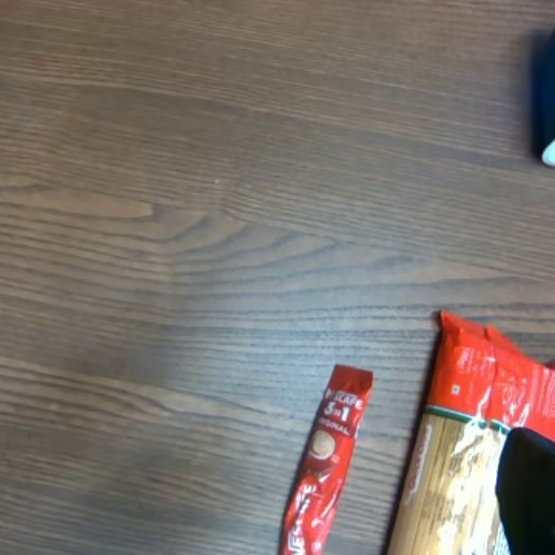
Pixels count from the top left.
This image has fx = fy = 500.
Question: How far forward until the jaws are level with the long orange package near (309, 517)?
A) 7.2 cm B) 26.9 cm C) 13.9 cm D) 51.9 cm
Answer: C

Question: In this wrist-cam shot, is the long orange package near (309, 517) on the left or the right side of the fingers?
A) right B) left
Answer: A

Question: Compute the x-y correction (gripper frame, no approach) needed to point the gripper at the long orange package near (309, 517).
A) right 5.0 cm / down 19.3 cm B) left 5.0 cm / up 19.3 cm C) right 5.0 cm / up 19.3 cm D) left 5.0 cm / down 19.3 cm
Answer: A

